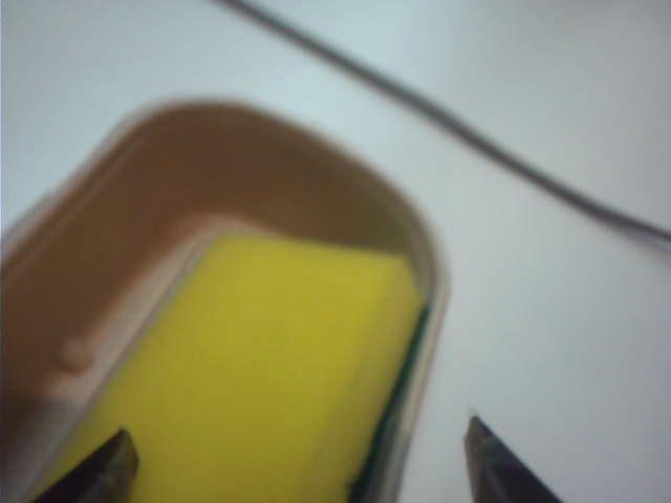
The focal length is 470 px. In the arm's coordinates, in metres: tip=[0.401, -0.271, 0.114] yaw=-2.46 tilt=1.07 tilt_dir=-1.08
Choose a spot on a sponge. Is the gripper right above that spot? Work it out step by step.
Sponge: at (262, 368)
Going straight down, the gripper lands at: (281, 452)
Gap right in the image ~ -0.006 m
Gap up in the image ~ 0.019 m
Image right, in the arm's axes = (cos(yaw), sin(yaw)) = (cos(-2.46), sin(-2.46)) = (-0.777, -0.630)
Image up, in the arm's axes = (-sin(yaw), cos(yaw)) = (0.630, -0.777)
Move = gap right * image right + gap up * image up = -0.006 * (-0.777, -0.630) + 0.019 * (0.630, -0.777) = (0.017, -0.011) m
Goal = tip + move = (0.401, -0.271) + (0.017, -0.011) = (0.418, -0.282) m
Distance to move = sqrt(0.017**2 + (-0.011)**2) = 0.02025 m
Lined up (within 0.02 m)? 0.02025 >= 0.02, so no
